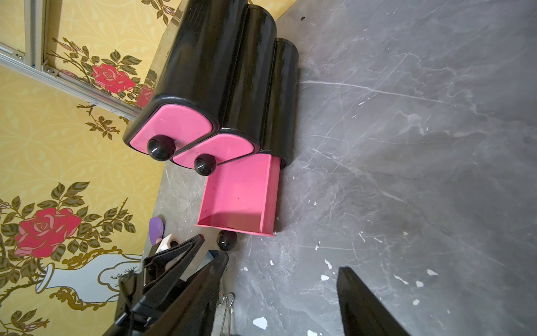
The forward distance from the fingertips along the gripper's axis to the black knob seen at [161, 144] is 6.0 inches.
Pointing the TCP at the black knob seen at [161, 144] means moving it in the image up.
Horizontally, the black knob seen at [161, 144] is offset from the gripper to the left.
